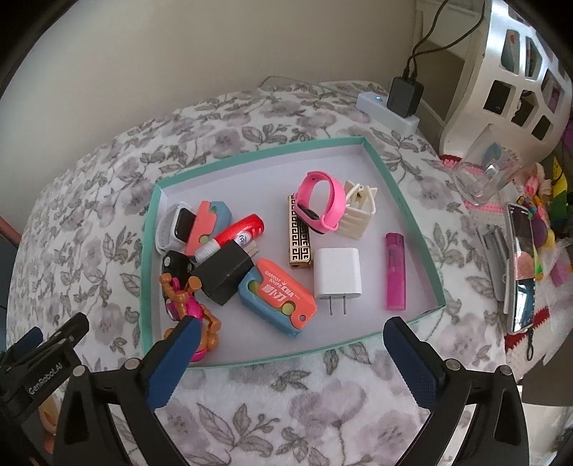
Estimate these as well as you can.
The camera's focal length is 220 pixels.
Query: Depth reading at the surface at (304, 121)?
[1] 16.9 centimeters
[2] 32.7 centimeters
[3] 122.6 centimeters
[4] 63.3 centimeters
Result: 2
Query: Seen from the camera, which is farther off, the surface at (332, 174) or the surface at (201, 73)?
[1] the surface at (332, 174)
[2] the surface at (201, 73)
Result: 2
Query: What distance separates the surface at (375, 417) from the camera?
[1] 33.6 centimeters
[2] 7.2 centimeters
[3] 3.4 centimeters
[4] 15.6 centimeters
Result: 4
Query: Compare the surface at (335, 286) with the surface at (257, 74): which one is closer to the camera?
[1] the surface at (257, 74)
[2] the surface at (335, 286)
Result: 2
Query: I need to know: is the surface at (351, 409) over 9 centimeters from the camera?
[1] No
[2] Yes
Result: 2
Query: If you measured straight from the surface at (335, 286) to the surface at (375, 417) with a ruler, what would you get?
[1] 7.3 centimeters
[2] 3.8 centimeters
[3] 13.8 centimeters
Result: 3
